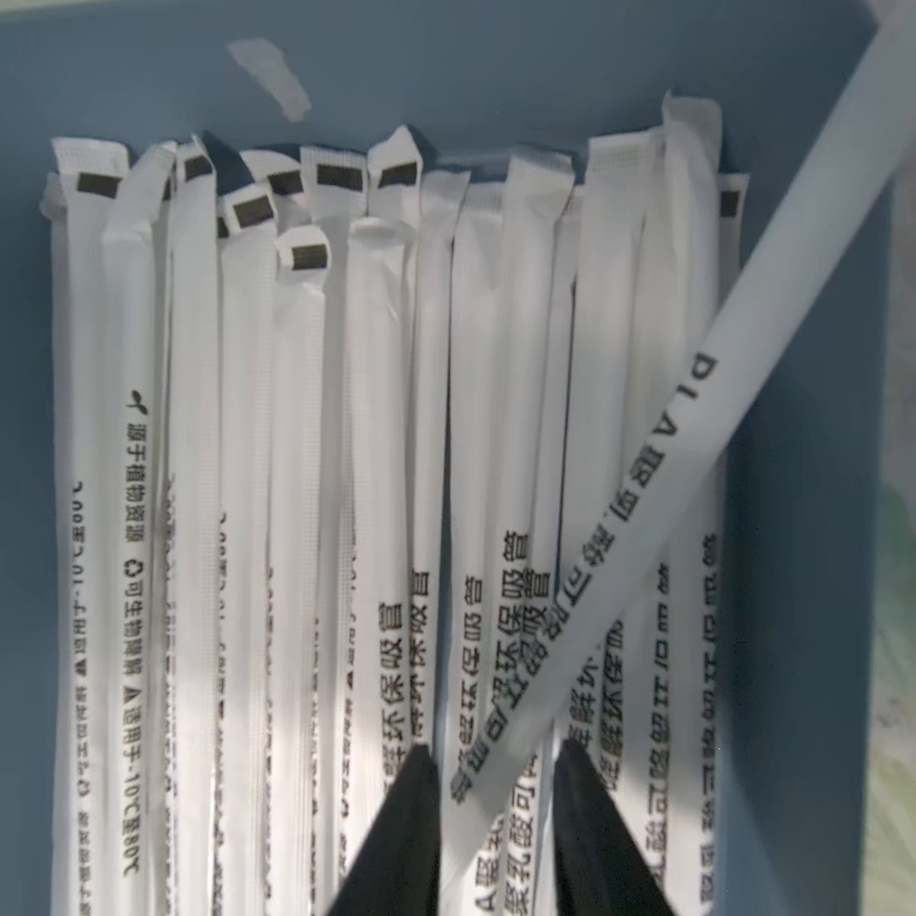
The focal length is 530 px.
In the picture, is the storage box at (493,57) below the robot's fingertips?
no
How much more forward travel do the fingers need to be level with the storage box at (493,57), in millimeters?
64 mm
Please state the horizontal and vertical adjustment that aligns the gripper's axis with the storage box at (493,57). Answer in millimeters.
2 mm right; 107 mm up
